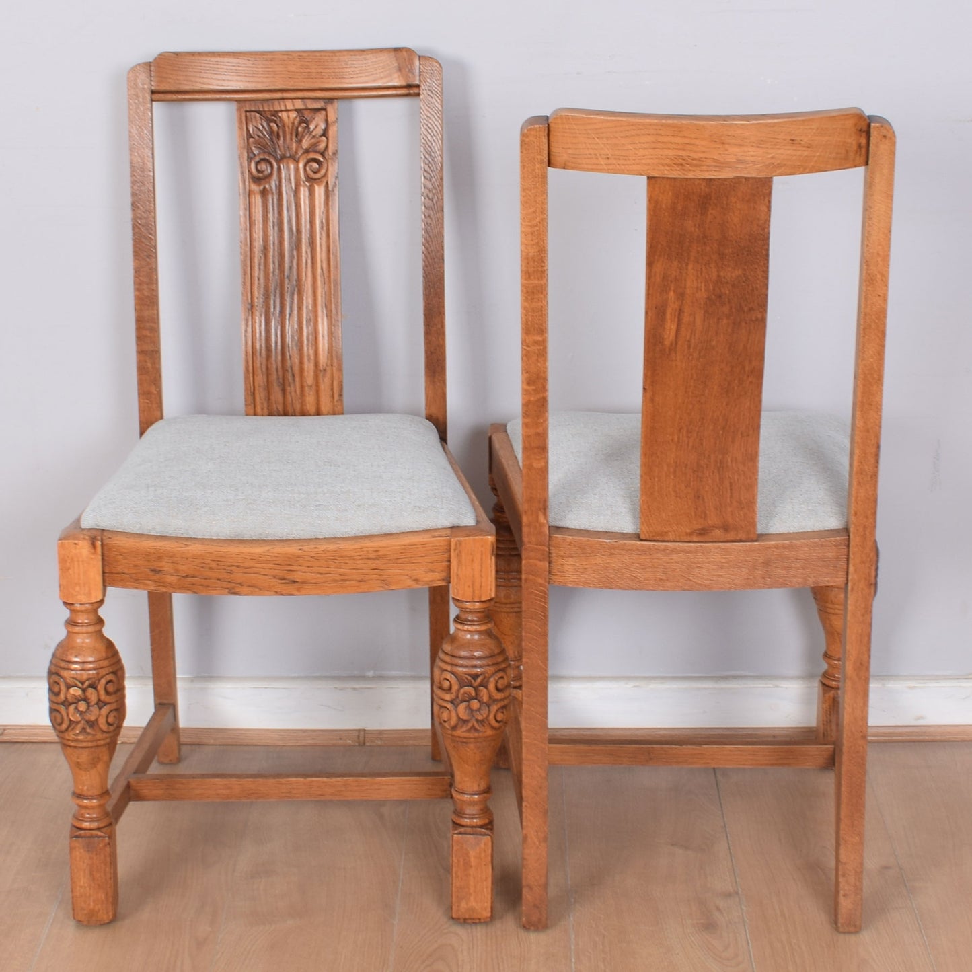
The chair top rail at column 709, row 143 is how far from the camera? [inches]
Approximately 73.0 in.
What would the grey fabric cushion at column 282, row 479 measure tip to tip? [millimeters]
Approximately 404 mm.
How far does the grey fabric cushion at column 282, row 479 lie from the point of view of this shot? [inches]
Approximately 80.7 in.
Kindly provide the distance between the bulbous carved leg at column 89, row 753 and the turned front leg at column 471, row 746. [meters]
Approximately 0.433 m.
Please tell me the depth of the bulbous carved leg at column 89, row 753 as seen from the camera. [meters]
Approximately 2.060 m.
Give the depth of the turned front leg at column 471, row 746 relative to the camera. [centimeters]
Approximately 207.4 cm.
